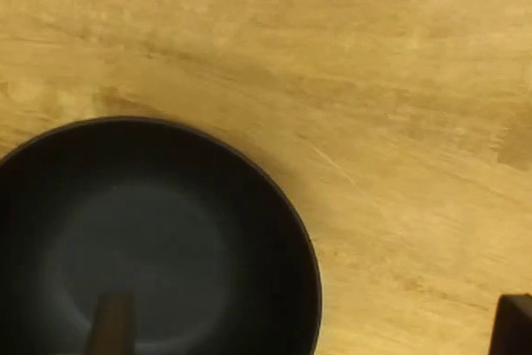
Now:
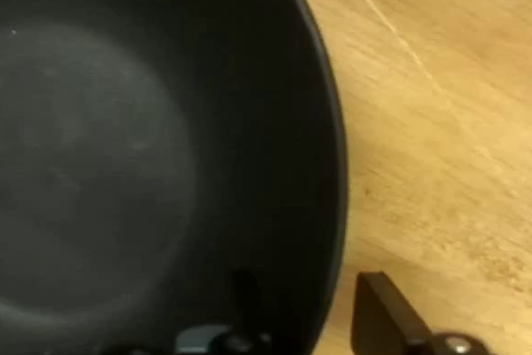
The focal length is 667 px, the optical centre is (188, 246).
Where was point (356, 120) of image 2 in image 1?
[324, 217]
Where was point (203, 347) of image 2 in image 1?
on the gripper
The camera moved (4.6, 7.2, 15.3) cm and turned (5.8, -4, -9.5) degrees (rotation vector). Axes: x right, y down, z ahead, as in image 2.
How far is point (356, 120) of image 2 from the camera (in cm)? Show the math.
Same point in image 1: (324, 217)
Lens distortion: small
Corrected for the turn = (324, 217) rotated by (-5.8, 4, 9.5) degrees = (371, 312)
Shift in y = 312 − 120 = 192 px
Pixels from centre = 312 − 246 = 66 px
Depth = (focal length × move down − pixels from centre × move ahead) / shift = (667 × 7.2 − 66 × 15.3) / 192 = (4802.4 − 1009.8) / 192 = 3792.6 / 192 = 19.8 cm
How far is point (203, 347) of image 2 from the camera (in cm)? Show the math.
Same point in image 1: it moves with the camera, so can't triangulate
Depth by eye ≈ 13.6 cm
